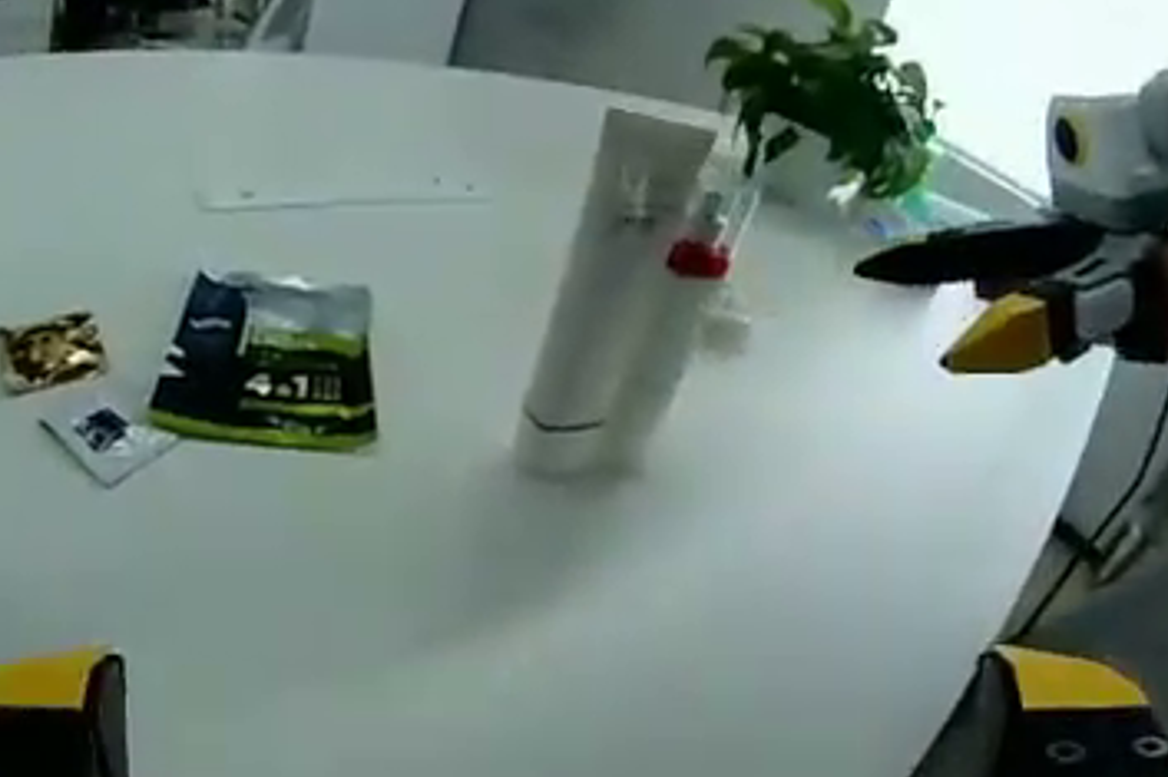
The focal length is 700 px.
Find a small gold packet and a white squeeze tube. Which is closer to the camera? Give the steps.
Small gold packet: at (54, 348), depth ~ 31.0 cm
White squeeze tube: at (650, 157), depth ~ 27.8 cm
Comparison: 27.8 < 31.0
Closer to the camera: white squeeze tube
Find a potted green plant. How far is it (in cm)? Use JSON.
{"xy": [832, 107], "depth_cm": 95.3}
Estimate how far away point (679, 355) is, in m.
0.350
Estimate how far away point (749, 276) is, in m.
0.703
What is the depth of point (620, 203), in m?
0.283
